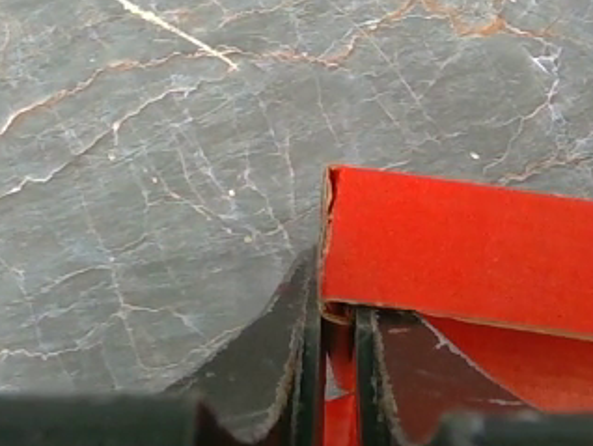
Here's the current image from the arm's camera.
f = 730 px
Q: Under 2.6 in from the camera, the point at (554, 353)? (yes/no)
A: No.
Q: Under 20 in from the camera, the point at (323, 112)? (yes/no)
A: Yes.
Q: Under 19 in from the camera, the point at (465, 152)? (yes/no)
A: Yes.
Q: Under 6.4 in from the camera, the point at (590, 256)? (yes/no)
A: Yes.
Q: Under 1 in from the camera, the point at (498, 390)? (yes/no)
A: No.
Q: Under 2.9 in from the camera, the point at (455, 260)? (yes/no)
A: No.
